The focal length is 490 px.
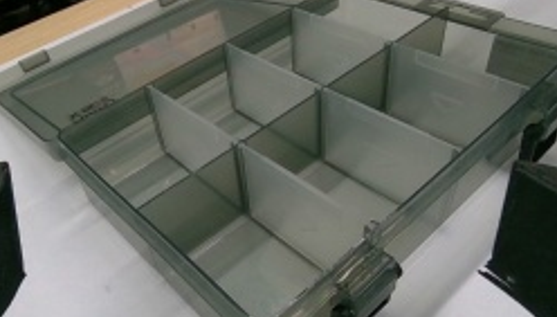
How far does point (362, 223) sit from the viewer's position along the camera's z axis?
15.9 centimetres

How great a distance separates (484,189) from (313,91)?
8.6 centimetres

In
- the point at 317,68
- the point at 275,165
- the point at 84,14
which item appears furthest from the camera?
the point at 84,14

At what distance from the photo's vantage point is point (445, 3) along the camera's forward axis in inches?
10.65

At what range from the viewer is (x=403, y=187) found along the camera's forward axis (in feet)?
0.690

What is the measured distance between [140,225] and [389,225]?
0.082 meters

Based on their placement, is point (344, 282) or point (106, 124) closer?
point (344, 282)

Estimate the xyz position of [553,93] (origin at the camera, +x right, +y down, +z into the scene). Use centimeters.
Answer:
(11.0, -2.6, 21.1)

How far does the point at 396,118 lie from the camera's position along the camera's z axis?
0.255 metres

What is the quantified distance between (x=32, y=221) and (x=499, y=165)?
0.213 metres

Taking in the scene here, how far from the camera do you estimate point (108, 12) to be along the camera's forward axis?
1.442ft

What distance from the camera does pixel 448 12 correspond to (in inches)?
10.47

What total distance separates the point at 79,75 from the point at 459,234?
244mm

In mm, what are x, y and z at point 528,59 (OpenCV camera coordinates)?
(116, -46, 243)

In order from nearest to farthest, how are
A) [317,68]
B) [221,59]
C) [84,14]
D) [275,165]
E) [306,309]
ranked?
[306,309]
[275,165]
[221,59]
[317,68]
[84,14]

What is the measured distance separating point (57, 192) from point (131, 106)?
6.0 cm

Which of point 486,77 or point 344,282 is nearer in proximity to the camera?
point 344,282

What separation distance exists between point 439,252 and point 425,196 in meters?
0.041

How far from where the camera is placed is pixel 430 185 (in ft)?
0.549

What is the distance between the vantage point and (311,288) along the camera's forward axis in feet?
0.460

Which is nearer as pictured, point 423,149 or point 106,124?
point 423,149

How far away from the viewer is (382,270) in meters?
0.154

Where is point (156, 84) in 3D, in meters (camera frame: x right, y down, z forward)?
(-0.058, -0.035, 0.226)
